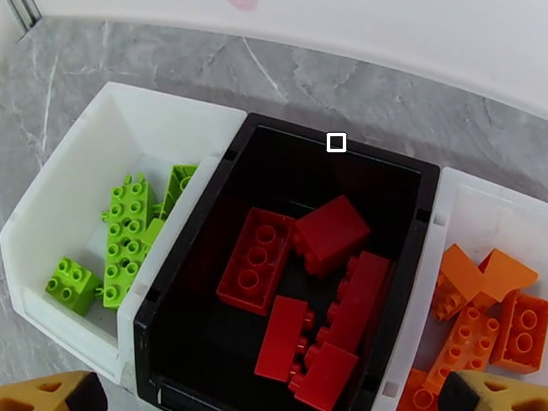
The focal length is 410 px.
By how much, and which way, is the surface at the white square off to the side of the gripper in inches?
right: 1.4 inches
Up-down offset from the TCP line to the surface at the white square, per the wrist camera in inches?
up: 0.3 inches
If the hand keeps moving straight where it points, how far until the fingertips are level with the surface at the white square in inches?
6.4 inches
